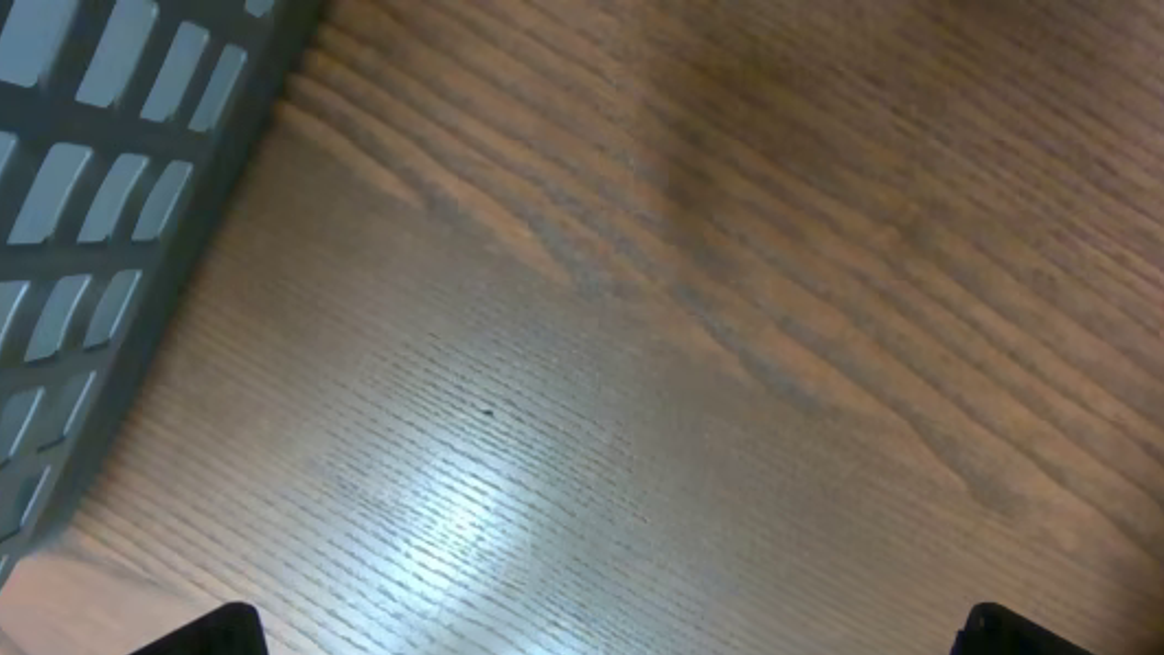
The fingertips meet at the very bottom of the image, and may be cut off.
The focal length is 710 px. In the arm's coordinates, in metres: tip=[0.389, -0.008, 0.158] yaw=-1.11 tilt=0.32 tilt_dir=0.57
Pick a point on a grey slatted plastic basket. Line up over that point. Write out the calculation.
Grey slatted plastic basket: at (84, 106)
Spot straight below the gripper: (617, 425)
Offset right in the image ~ -0.115 m
Offset up in the image ~ 0.087 m
Image right, in the arm's axes = (cos(yaw), sin(yaw)) = (cos(-1.11), sin(-1.11)) = (0.445, -0.896)
Image up, in the arm's axes = (-sin(yaw), cos(yaw)) = (0.896, 0.445)
Move = offset right * image right + offset up * image up = -0.115 * (0.445, -0.896) + 0.087 * (0.896, 0.445) = (0.027, 0.142) m
Target = tip + move = (0.389, -0.008) + (0.027, 0.142) = (0.416, 0.134) m
Length of the move = sqrt(0.027**2 + 0.142**2) = 0.145 m
Lined up before moving (within 0.02 m)? 0.145 >= 0.02, so no
